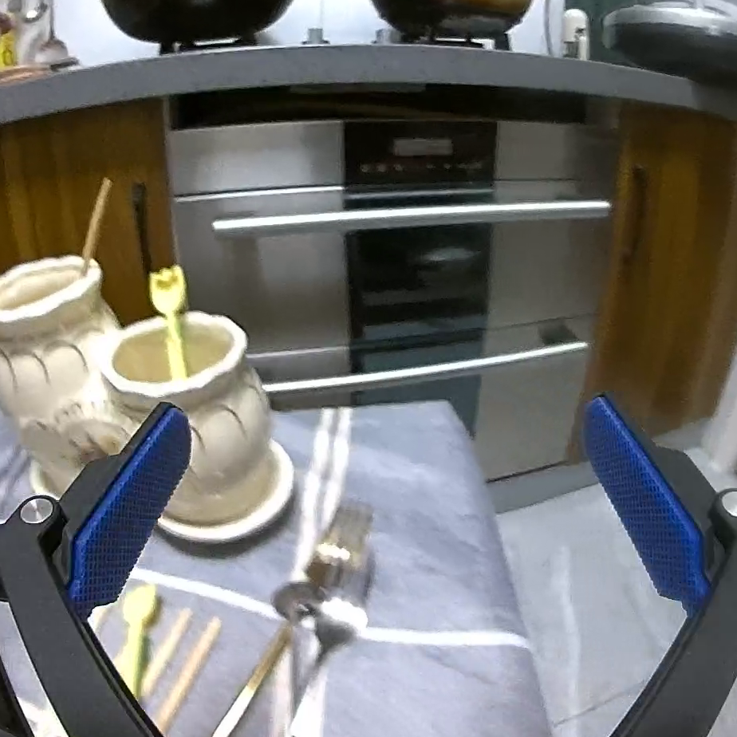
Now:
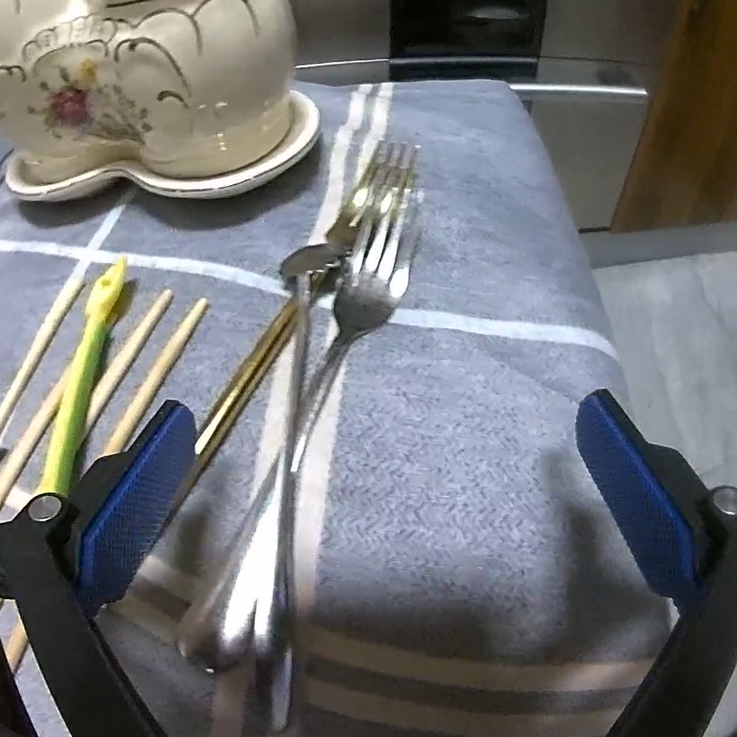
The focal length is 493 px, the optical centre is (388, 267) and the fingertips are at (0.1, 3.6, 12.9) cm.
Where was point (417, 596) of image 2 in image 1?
out of view
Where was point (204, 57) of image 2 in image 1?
[206, 456]
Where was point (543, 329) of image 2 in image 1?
[467, 635]
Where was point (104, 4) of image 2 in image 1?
[123, 403]
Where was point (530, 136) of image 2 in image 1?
[465, 465]
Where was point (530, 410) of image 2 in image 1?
[456, 692]
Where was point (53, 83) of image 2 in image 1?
[81, 443]
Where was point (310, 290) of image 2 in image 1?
[296, 617]
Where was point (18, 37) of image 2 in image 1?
[49, 403]
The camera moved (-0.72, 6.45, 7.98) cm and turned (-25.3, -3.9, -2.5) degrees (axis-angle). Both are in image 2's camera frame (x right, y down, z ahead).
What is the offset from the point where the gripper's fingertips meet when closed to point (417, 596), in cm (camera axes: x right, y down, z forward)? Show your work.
Same point in image 1: out of view, so can't triangulate
Estimated depth ≈ 10.9 cm
Right of the camera ≈ 0.8 cm
Down from the camera ≈ 8.7 cm
Offset = (right, down, depth) - fingertips = (0.8, 8.7, 10.9) - (0.1, 3.6, 12.9) = (0.7, 5.1, -2.0) cm
Between the fingers? no
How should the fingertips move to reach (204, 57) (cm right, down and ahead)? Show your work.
Same point in image 1: (206, 456)
Lens distortion: too large to triangulate
Estimated depth ≈ 16.1 cm
Right of the camera ≈ -6.8 cm
Down from the camera ≈ -7.7 cm
Offset = (right, down, depth) - fingertips = (-6.8, -7.7, 16.1) - (0.1, 3.6, 12.9) = (-6.9, -11.3, 3.2) cm
Between the fingers? no
